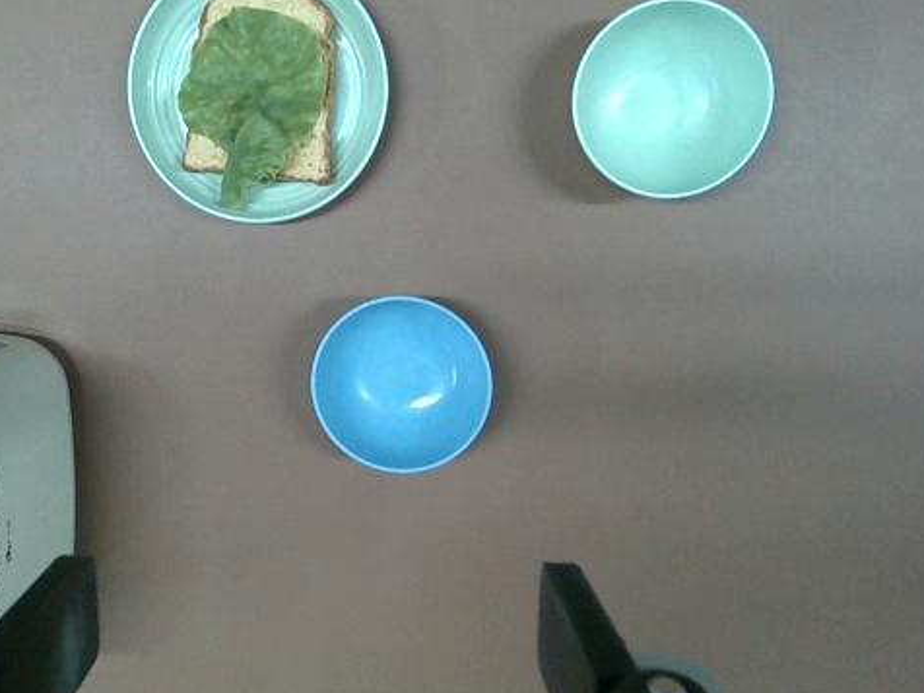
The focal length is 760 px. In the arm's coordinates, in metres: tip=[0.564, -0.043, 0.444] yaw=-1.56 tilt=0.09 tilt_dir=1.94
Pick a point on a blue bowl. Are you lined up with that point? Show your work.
Blue bowl: pixel (402, 387)
Going straight down, the gripper lands at: (399, 330)
Gap right in the image ≈ 0.003 m
Gap up in the image ≈ -0.046 m
Image right, in the arm's axes = (cos(yaw), sin(yaw)) = (cos(-1.56), sin(-1.56)) = (0.011, -1.000)
Image up, in the arm's axes = (-sin(yaw), cos(yaw)) = (1.000, 0.011)
Move = gap right * image right + gap up * image up = 0.003 * (0.011, -1.000) + (-0.046) * (1.000, 0.011) = (-0.046, -0.004) m
New position = tip + move = (0.564, -0.043) + (-0.046, -0.004) = (0.518, -0.047) m
Length of the move = sqrt((-0.046)^2 + (-0.004)^2) = 0.046 m
Lined up (within 0.02 m)? 0.046 >= 0.02, so no
